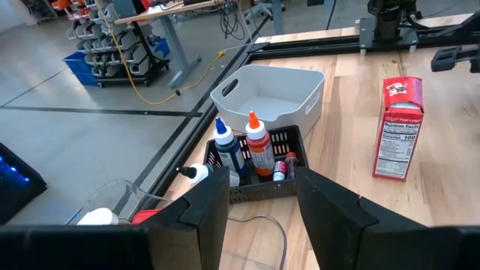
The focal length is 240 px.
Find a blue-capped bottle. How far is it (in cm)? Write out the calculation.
Position in the image: (227, 145)
Endpoints: (217, 151), (238, 143)
Size in pixels = √((238 - 217)² + (151 - 143)²) = 22 px
Actual size ≈ 3.3 cm
Depth = focal length × actual size / size in pixels = 240 × 3.3 / 22 = 36.0 cm
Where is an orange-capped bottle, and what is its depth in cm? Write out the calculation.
Position in the image: (259, 142)
Endpoints: (248, 146), (270, 141)
Size in pixels = √((270 - 248)² + (146 - 141)²) = 23 px
Actual size ≈ 3.3 cm
Depth = focal length × actual size / size in pixels = 240 × 3.3 / 23 = 34.4 cm
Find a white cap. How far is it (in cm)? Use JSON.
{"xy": [100, 217], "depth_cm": 26.8}
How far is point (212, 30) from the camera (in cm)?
401.1
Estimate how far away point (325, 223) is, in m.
0.077
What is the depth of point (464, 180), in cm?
31.5
